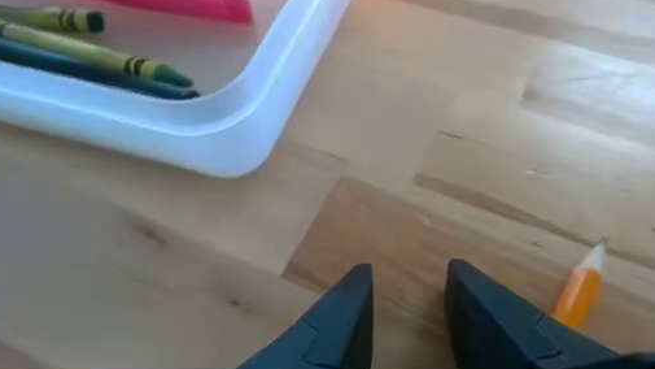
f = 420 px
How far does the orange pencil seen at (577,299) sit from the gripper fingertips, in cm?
4.2 cm away.
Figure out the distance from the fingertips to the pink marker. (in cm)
Something like 12.8 cm.
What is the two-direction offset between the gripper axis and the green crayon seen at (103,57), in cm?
Move the gripper 9.8 cm left and 5.3 cm up.
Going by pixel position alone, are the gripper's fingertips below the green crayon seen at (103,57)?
Yes.
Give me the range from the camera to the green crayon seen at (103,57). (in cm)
The depth is 13.8 cm.
